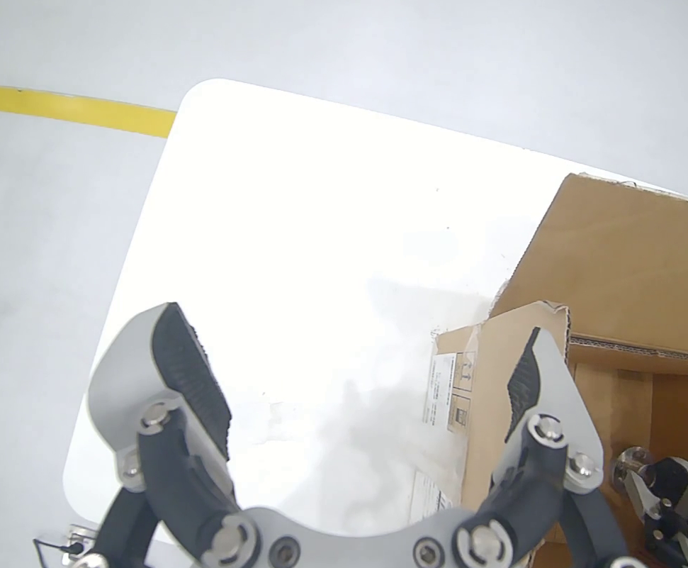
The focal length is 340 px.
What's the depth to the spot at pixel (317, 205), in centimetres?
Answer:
44.9 cm
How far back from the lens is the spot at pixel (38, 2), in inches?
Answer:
50.1 in
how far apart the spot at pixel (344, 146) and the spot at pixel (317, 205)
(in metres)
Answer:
0.090 m
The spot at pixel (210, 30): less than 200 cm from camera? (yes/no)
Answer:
yes
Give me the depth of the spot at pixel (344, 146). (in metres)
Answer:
0.466 m
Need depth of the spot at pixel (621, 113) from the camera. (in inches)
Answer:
46.8 in
